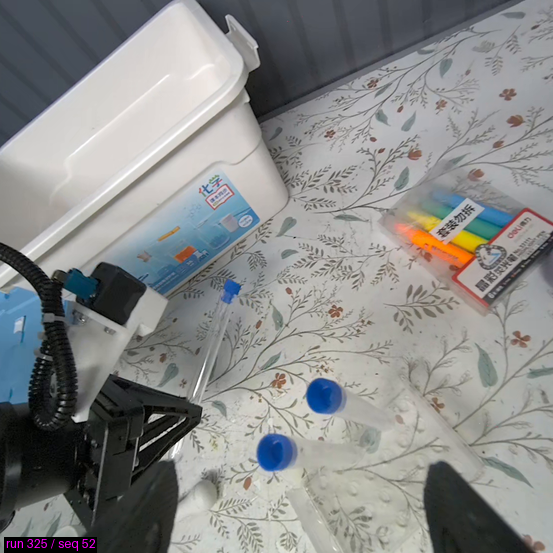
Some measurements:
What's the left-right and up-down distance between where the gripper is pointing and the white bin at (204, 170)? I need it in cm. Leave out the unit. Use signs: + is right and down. (-9.3, -3.7)
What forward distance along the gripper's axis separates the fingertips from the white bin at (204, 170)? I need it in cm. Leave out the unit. 28.8
